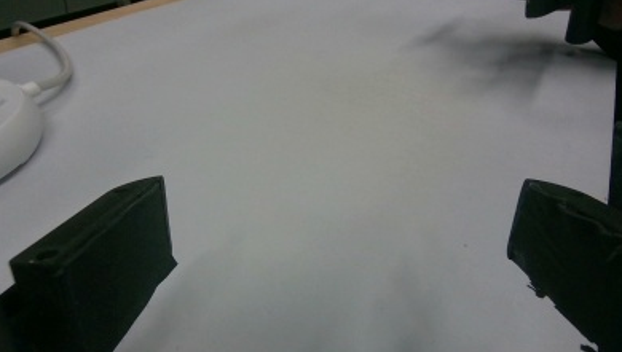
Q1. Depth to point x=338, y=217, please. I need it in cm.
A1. 19.5 centimetres

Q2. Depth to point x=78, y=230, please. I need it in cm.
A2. 6.5 centimetres

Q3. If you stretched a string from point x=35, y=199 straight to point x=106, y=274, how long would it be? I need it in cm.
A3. 17.6 centimetres

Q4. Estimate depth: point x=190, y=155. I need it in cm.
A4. 23.0 centimetres

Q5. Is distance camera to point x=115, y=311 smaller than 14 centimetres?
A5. Yes

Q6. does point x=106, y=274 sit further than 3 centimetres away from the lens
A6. Yes

